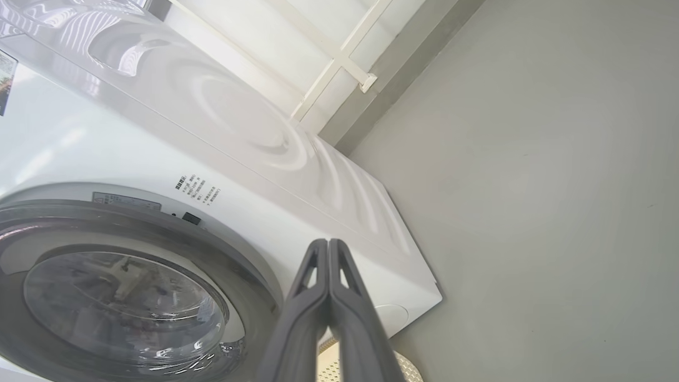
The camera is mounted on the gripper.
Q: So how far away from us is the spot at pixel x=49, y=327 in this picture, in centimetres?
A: 43.5 centimetres
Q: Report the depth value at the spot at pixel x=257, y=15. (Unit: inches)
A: 45.6 inches
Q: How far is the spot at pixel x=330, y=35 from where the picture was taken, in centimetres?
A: 122.7 centimetres
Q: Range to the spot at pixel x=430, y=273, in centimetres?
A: 64.7 centimetres
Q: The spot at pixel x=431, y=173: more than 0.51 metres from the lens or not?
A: Yes
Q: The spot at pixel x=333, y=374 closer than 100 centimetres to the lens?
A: Yes
